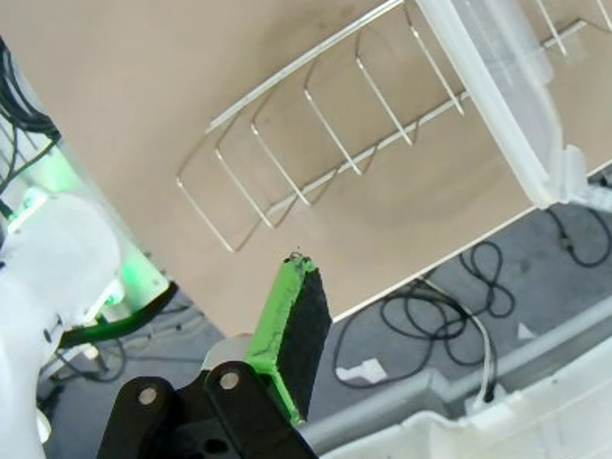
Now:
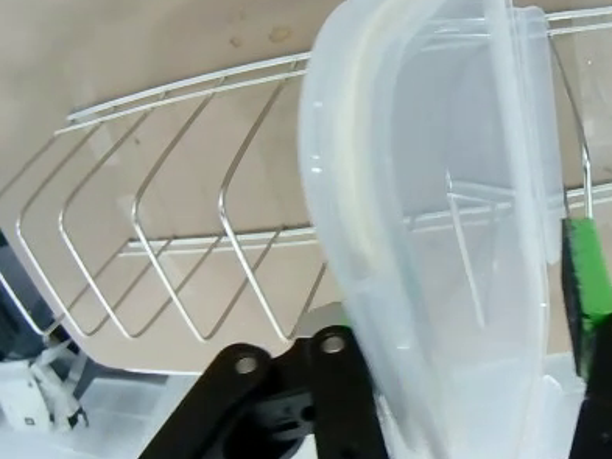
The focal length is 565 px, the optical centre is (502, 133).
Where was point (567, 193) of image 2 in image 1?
[544, 45]
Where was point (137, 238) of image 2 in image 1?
[275, 200]
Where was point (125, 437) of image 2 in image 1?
out of view
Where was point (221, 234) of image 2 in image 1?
[338, 162]
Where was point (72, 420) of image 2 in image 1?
out of view
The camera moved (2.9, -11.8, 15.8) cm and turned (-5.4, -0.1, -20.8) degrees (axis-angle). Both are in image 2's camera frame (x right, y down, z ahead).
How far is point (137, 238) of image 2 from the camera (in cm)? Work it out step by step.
Same point in image 1: (275, 200)
Lens distortion: too large to triangulate
Estimated depth ≈ 28.2 cm
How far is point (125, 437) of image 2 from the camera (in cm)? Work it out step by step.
Same point in image 1: out of view, so can't triangulate
Estimated depth ≈ 175.5 cm
